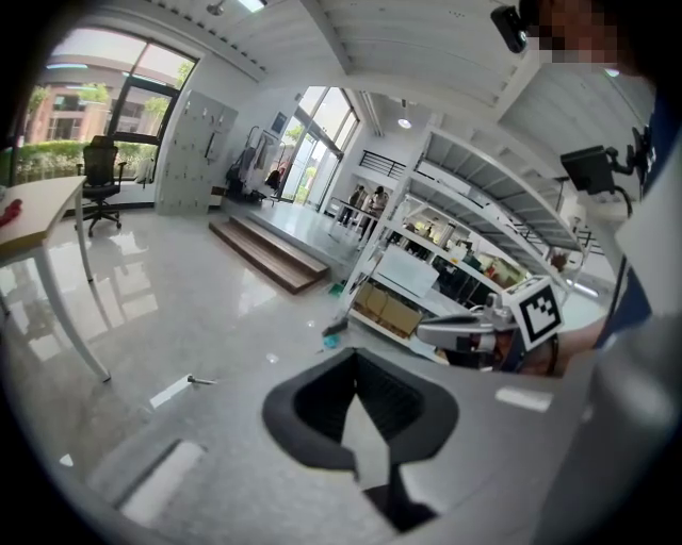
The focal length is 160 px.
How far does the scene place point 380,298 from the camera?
1.248 meters

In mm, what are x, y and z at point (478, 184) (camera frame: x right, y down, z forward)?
(1327, -876, 1209)

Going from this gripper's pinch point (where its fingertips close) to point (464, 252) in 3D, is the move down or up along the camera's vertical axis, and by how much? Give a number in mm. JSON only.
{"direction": "up", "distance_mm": 192}

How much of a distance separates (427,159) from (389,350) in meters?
1.942

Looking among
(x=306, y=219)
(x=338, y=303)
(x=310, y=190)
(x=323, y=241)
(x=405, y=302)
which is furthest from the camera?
(x=310, y=190)

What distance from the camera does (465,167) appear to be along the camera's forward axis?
109.5cm

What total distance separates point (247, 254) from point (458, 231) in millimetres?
6969

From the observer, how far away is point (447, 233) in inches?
43.68

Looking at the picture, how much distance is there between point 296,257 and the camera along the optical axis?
181.8 cm

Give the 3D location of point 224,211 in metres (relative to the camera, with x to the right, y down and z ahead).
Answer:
(-2.279, -1.140, 2.472)

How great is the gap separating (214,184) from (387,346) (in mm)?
3694

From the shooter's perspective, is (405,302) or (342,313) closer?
(405,302)

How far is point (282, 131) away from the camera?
2.708 meters

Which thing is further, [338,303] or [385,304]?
[338,303]

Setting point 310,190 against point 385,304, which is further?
point 310,190

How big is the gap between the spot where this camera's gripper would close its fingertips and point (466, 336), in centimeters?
15.3

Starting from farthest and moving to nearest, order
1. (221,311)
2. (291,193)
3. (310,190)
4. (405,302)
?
1. (310,190)
2. (291,193)
3. (405,302)
4. (221,311)

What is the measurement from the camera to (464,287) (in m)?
3.079

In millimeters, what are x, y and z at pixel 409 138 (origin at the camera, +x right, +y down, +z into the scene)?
(2679, -5633, 5342)

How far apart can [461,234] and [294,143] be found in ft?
21.765

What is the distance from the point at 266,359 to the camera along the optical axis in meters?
0.841

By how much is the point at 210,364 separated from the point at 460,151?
2180mm

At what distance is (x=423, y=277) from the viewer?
111.7 centimetres

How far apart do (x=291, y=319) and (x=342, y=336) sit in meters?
0.447

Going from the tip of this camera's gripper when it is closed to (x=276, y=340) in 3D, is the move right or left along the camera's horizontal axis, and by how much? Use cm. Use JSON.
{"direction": "left", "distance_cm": 48.1}

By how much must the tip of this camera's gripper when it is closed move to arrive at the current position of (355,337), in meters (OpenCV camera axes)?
(0.073, 0.529, 1.236)

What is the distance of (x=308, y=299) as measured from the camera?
1556 mm
